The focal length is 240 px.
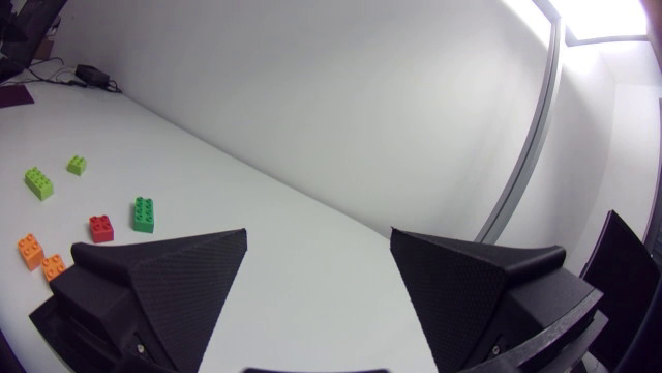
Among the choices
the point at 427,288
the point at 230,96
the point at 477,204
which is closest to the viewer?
the point at 427,288

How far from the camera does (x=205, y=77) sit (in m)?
0.732

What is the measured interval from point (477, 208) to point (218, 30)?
4.019 ft

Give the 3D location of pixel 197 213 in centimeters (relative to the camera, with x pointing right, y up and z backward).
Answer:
(-22.8, -7.2, -38.4)

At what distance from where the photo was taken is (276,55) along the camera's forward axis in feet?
2.339

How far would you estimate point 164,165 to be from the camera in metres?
0.466

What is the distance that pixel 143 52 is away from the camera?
70.2 cm

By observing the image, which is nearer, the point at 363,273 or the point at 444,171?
the point at 363,273

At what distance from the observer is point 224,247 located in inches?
3.39

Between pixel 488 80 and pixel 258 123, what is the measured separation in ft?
2.919

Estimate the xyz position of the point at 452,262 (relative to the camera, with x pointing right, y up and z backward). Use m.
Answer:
(0.043, -0.029, -0.065)

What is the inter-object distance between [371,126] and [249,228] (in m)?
0.514

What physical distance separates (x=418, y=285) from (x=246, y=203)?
490 millimetres

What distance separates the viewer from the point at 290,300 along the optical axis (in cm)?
30.7

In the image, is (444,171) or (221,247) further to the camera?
(444,171)

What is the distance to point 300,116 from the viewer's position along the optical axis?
0.758 m

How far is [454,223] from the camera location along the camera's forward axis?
0.827 meters

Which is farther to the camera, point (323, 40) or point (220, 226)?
point (323, 40)

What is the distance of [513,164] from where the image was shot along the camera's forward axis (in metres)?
0.762

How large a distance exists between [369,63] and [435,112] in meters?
0.284

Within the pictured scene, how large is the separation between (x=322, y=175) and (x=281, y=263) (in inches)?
17.58

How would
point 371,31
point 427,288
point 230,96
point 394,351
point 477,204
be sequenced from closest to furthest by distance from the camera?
1. point 427,288
2. point 394,351
3. point 371,31
4. point 230,96
5. point 477,204

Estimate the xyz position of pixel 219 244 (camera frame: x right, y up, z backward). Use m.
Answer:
(-0.039, -0.027, -0.082)
